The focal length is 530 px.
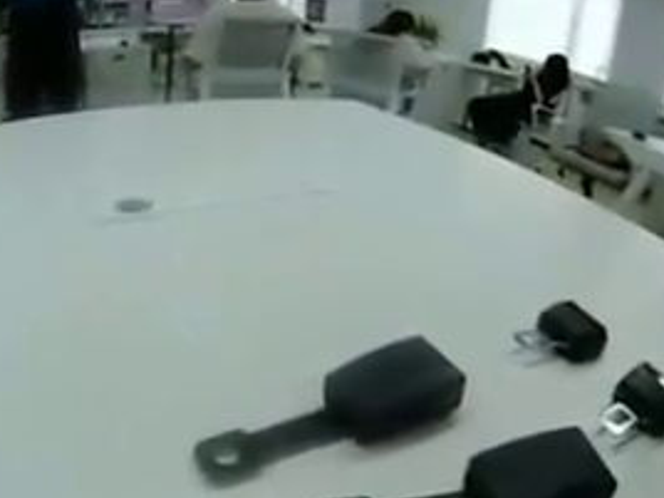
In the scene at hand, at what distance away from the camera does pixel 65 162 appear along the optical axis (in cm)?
69.8

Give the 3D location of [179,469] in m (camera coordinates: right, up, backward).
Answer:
(-0.077, -0.111, -0.242)

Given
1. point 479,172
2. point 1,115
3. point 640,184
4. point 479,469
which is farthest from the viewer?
point 1,115

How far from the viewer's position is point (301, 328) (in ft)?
1.232

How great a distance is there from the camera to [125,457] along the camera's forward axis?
24.2 centimetres

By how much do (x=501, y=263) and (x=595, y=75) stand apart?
15.159 feet

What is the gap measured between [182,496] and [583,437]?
0.216m

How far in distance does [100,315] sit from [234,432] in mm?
161

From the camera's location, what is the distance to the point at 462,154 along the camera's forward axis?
38.84 inches

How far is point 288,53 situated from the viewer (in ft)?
9.076

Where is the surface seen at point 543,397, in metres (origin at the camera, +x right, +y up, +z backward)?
(0.148, -0.099, -0.333)

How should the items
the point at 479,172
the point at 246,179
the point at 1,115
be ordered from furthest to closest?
the point at 1,115, the point at 479,172, the point at 246,179

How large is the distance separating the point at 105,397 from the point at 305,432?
0.398 feet

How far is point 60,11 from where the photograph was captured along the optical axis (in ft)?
7.834

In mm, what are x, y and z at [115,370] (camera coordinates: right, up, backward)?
(-136, -74, -305)

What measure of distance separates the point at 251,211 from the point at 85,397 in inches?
12.97

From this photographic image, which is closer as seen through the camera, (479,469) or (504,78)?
(479,469)

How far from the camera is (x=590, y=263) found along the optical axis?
0.577 metres

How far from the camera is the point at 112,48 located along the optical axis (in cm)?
304.2

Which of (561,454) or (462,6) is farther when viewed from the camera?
(462,6)

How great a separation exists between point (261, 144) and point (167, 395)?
2.046 ft

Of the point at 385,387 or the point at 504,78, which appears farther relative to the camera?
the point at 504,78

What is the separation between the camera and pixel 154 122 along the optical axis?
96.8cm
